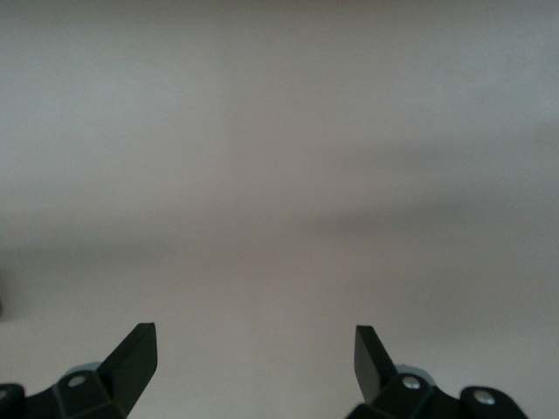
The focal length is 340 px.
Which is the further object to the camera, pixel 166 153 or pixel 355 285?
pixel 355 285

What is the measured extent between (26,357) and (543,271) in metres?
0.860

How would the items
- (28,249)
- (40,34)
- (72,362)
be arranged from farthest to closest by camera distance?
(72,362) → (28,249) → (40,34)

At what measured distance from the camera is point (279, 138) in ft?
1.546

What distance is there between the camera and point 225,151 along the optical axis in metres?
0.475

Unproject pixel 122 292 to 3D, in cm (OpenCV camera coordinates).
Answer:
(-25.1, 13.0, 53.2)

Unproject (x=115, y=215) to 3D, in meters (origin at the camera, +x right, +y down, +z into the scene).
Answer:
(-0.245, 0.006, 0.497)

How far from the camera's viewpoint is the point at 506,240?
521mm

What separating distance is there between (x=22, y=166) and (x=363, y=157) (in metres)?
0.485

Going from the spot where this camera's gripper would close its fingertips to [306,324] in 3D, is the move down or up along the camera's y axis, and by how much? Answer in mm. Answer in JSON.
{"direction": "down", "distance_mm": 126}

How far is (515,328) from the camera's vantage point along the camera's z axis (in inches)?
22.25

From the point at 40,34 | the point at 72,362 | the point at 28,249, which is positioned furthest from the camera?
the point at 72,362

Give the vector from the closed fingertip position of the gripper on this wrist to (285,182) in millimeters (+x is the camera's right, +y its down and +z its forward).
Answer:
(16, -100, 325)

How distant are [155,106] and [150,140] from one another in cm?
4.7

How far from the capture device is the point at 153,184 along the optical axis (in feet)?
1.593

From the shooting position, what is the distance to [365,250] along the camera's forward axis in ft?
1.706

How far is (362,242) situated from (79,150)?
43.1cm

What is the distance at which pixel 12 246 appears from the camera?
0.507m

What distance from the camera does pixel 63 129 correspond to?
0.463 meters

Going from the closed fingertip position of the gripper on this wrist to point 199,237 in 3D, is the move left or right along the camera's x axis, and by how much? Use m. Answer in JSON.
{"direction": "left", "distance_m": 0.113}

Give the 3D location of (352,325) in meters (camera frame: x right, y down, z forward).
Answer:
(0.117, 0.189, 0.556)

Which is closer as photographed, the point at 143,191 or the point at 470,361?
the point at 143,191

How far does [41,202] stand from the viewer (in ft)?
1.607

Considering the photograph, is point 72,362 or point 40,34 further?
point 72,362

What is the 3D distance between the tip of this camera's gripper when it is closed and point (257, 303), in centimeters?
38.9

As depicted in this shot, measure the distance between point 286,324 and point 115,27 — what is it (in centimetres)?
49.2

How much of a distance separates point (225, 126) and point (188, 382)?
439mm
